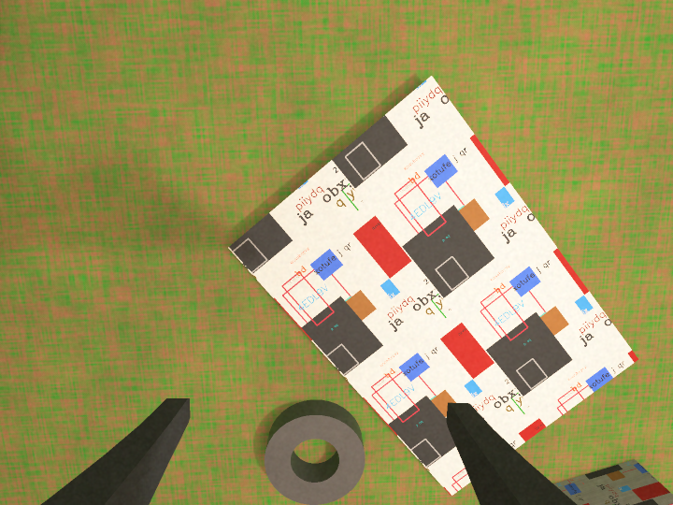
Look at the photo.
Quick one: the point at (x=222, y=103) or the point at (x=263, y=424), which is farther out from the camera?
the point at (x=263, y=424)
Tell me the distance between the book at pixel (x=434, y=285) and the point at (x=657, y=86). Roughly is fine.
approximately 18cm
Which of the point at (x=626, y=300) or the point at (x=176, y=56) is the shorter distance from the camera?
the point at (x=176, y=56)
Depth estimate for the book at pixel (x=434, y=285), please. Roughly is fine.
approximately 27cm
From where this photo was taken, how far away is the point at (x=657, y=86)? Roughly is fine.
approximately 27cm
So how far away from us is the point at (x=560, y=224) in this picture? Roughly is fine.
approximately 28cm
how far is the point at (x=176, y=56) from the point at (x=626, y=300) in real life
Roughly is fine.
approximately 32cm
